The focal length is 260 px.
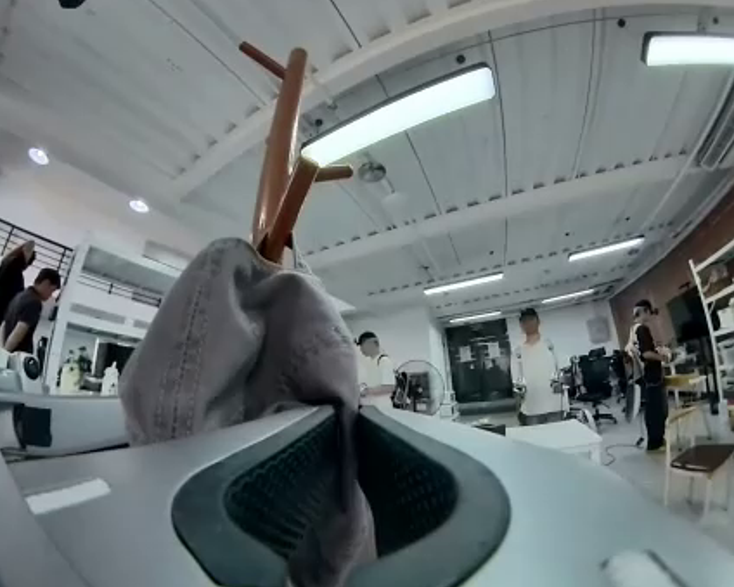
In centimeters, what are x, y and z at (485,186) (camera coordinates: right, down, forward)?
(124.1, -109.2, 249.1)

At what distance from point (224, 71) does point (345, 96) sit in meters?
0.817

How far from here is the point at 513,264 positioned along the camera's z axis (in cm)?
435.6

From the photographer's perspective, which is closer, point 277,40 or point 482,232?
point 277,40

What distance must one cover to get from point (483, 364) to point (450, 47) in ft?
18.773

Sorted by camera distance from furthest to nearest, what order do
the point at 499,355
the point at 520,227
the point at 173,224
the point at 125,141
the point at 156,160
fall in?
1. the point at 499,355
2. the point at 520,227
3. the point at 173,224
4. the point at 156,160
5. the point at 125,141

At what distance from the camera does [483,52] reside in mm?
1209

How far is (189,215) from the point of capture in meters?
2.556

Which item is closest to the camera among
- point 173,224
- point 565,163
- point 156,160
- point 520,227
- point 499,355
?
point 156,160

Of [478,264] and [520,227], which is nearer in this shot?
[520,227]

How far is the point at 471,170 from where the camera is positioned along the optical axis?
2.265 m

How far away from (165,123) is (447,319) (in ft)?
17.226

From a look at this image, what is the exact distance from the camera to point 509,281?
4.980 metres

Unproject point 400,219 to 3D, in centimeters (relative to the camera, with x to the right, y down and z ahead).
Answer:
(40.2, -86.7, 298.7)

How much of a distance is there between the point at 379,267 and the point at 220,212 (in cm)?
252.3

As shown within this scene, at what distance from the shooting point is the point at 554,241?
11.995 ft

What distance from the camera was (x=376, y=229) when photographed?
319.0cm

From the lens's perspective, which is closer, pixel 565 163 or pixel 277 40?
pixel 277 40

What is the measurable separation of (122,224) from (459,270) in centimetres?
526.0

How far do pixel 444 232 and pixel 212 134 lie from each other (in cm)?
259.9

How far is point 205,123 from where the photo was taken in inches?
59.97

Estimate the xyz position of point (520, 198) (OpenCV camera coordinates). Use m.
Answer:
(1.714, -1.030, 2.615)

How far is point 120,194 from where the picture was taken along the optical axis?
200.5cm
